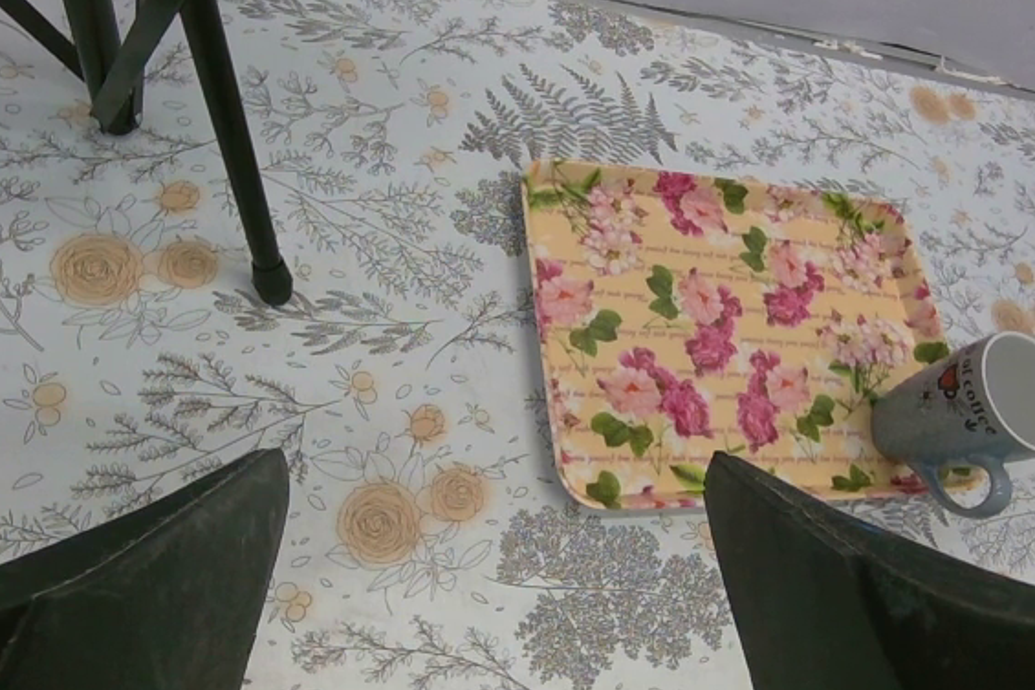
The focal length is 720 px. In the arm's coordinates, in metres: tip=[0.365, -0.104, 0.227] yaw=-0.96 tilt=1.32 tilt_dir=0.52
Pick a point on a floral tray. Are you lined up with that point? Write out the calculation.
Floral tray: pixel (724, 313)
Where the gripper would land if lowered straight down: (354, 598)
Offset right in the image: about 0.210 m
Offset up in the image: about 0.179 m
Image right, in the arm's axes = (cos(yaw), sin(yaw)) = (cos(-0.96), sin(-0.96)) = (0.574, -0.819)
Image up, in the arm's axes = (-sin(yaw), cos(yaw)) = (0.819, 0.574)
Move = offset right * image right + offset up * image up = 0.210 * (0.574, -0.819) + 0.179 * (0.819, 0.574) = (0.267, -0.069) m
Target = tip + move = (0.365, -0.104) + (0.267, -0.069) = (0.632, -0.173) m
Length of the move = sqrt(0.267^2 + (-0.069)^2) = 0.276 m
Lined up (within 0.02 m)? 0.276 >= 0.02, so no
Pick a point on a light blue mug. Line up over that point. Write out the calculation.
Light blue mug: pixel (1001, 427)
Where the gripper would land if lowered straight down: (354, 598)
Offset right in the image: about 0.306 m
Offset up in the image: about 0.087 m
Image right, in the arm's axes = (cos(yaw), sin(yaw)) = (cos(-0.96), sin(-0.96)) = (0.574, -0.819)
Image up, in the arm's axes = (-sin(yaw), cos(yaw)) = (0.819, 0.574)
Move = offset right * image right + offset up * image up = 0.306 * (0.574, -0.819) + 0.087 * (0.819, 0.574) = (0.247, -0.201) m
Target = tip + move = (0.365, -0.104) + (0.247, -0.201) = (0.612, -0.305) m
Length of the move = sqrt(0.247^2 + (-0.201)^2) = 0.318 m
Lined up before the move (within 0.02 m)? 0.318 >= 0.02, so no
